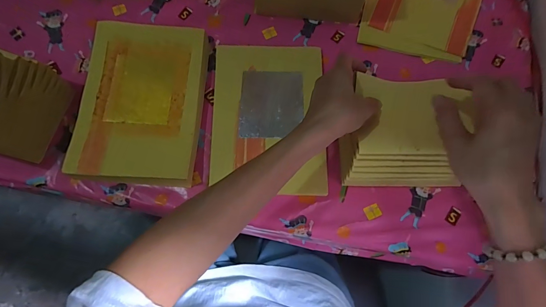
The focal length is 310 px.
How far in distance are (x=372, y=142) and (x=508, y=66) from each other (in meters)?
0.301

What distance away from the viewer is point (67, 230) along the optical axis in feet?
3.697

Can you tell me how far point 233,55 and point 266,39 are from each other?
0.203ft

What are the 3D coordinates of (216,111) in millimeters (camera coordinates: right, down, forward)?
(-82, -61, 451)

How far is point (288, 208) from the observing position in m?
0.423

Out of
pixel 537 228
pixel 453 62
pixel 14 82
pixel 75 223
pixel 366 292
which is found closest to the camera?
pixel 537 228

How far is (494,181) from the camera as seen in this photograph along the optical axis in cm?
27.1

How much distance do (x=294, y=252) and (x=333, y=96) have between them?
1.089 feet

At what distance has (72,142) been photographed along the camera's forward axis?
1.355ft

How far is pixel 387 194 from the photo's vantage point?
42.8 centimetres

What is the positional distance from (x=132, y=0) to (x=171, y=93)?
0.191 meters

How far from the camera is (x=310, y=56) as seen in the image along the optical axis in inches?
18.99

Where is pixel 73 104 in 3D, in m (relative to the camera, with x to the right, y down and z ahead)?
(-0.289, -0.070, 0.453)

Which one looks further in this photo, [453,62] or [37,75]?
[453,62]

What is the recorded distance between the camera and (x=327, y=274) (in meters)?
0.562

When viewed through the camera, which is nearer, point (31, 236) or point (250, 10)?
point (250, 10)

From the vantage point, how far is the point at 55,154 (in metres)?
0.440

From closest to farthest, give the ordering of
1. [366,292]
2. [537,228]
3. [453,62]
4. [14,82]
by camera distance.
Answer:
[537,228] < [14,82] < [453,62] < [366,292]

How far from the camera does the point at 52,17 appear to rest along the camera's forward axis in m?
0.488

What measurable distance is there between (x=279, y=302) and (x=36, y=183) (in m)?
0.401

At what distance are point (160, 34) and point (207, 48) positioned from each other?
0.070 meters

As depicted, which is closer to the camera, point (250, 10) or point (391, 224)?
point (391, 224)

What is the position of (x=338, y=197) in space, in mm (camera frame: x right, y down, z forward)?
(88, 60, 425)
